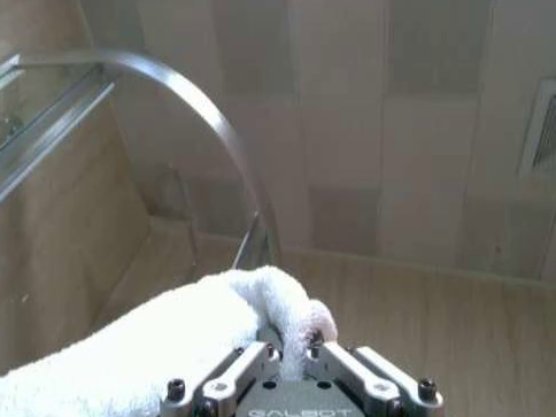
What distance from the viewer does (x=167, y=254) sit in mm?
1994

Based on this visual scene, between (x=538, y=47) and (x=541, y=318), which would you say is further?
(x=541, y=318)

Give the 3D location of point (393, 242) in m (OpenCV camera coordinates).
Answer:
(0.515, 0.115, 1.684)

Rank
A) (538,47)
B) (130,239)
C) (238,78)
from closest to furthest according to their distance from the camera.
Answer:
(538,47), (238,78), (130,239)

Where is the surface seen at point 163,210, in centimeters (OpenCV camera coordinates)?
(-49.1, 0.7, 160.5)

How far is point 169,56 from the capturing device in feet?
4.980

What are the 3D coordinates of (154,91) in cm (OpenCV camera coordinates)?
(-53.5, -38.1, 161.8)

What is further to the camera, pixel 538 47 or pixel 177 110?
pixel 177 110

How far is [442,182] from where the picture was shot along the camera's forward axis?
1.486 metres

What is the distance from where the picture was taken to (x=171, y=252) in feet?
6.587

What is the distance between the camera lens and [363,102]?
1.421 meters

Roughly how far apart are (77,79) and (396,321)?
137.2cm

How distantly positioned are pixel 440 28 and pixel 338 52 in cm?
33.5

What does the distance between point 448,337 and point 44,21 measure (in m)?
1.801

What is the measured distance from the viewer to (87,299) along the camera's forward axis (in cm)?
169.5

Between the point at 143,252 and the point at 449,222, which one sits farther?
the point at 143,252

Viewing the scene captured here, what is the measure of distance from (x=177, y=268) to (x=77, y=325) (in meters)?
0.496

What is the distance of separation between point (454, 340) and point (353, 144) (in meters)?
0.707

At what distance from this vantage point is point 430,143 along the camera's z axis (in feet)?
4.677

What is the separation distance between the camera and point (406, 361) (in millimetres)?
1454

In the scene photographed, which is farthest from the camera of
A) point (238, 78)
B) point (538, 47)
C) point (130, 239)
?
point (130, 239)

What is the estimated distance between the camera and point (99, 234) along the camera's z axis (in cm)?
173.8

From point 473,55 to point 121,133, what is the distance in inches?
59.44
